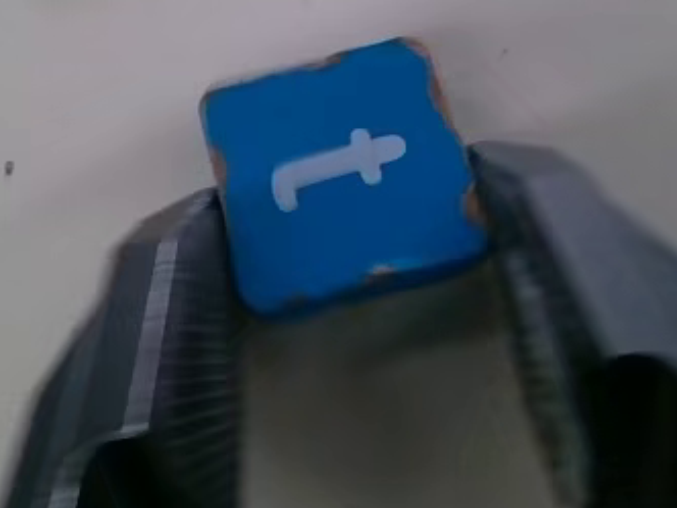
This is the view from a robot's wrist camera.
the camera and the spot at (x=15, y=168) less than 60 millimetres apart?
no
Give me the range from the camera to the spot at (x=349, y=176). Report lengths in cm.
The spot at (x=349, y=176) sits about 9.9 centimetres away.
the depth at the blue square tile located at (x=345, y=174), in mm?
99 millimetres, roughly.
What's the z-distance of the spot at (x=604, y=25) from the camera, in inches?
4.5 inches, roughly.
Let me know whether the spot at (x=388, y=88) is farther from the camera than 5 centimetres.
yes
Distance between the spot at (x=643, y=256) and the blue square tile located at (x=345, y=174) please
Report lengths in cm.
Estimated: 3.9 centimetres.
